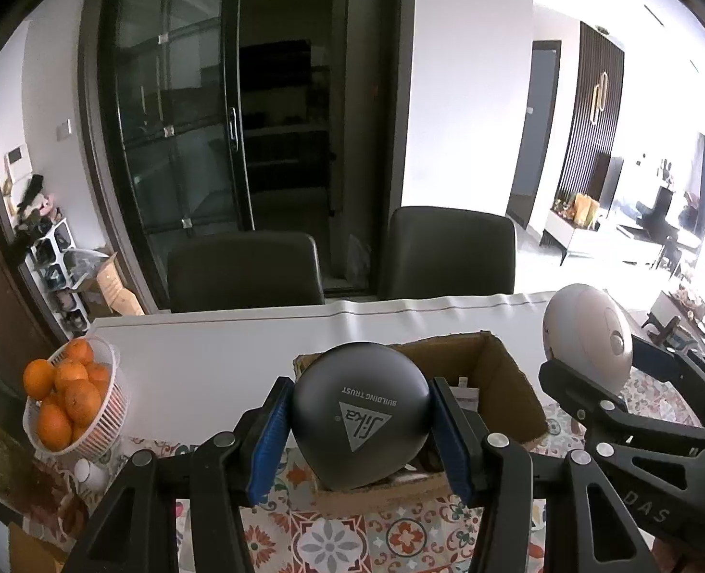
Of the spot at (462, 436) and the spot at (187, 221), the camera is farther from the spot at (187, 221).
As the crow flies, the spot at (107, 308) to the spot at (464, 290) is 1.760 m.
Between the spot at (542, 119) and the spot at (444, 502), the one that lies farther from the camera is the spot at (542, 119).
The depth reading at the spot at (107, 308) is 1.239 m.
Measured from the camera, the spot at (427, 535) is 0.252 m away.
